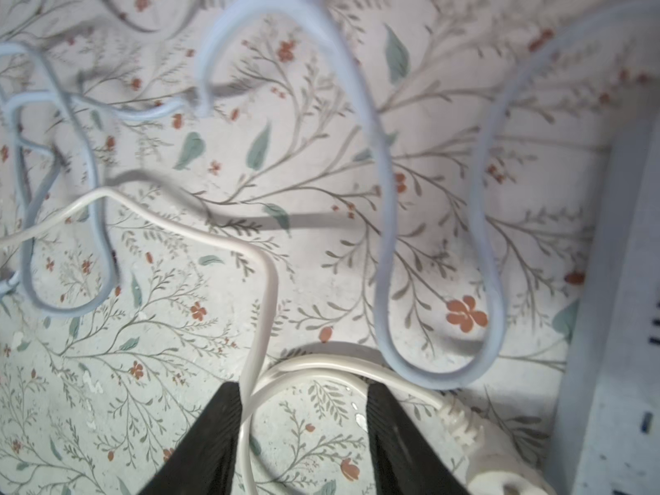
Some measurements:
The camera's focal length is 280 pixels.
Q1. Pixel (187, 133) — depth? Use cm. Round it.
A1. approximately 20cm

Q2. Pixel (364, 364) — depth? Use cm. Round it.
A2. approximately 17cm

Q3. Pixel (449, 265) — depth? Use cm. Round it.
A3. approximately 16cm

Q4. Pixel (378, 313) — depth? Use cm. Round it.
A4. approximately 16cm

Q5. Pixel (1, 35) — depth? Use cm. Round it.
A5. approximately 26cm

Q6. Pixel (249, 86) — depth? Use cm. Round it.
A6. approximately 18cm

